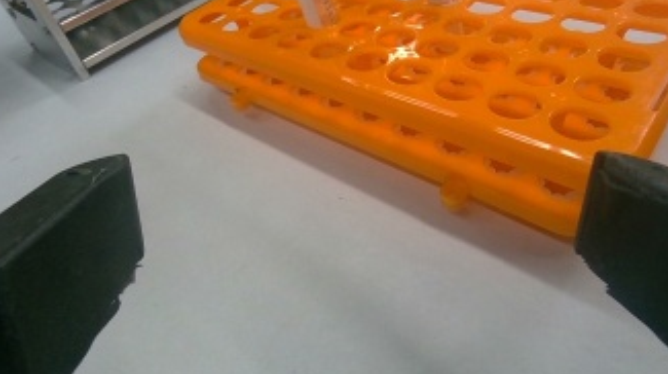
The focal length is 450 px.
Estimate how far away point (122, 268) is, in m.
0.081
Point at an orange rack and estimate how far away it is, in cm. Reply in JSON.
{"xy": [481, 89], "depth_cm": 17.3}
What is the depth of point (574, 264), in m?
0.167
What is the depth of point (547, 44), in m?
0.189
